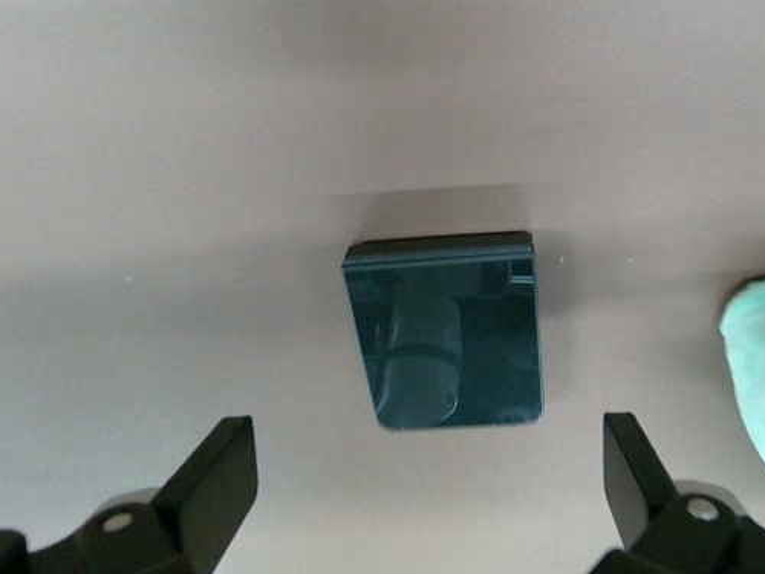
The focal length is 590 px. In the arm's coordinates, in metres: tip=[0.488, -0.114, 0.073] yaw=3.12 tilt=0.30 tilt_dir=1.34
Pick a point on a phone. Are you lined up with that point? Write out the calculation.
Phone: at (442, 328)
Going straight down, the gripper lands at: (449, 295)
Gap right in the picture ≈ -0.004 m
Gap up in the picture ≈ -0.015 m
Picture right, in the arm's axes = (cos(yaw), sin(yaw)) = (cos(3.12), sin(3.12)) = (-1.000, 0.022)
Picture up, in the arm's axes = (-sin(yaw), cos(yaw)) = (-0.022, -1.000)
Move = gap right · picture right + gap up · picture up = -0.004 · (-1.000, 0.022) + (-0.015) · (-0.022, -1.000) = (0.004, 0.015) m
New position = tip + move = (0.488, -0.114) + (0.004, 0.015) = (0.492, -0.099) m
Distance to move = √(0.004² + 0.015²) = 0.016 m
Lined up (within 0.02 m)? 0.016 < 0.02, so yes
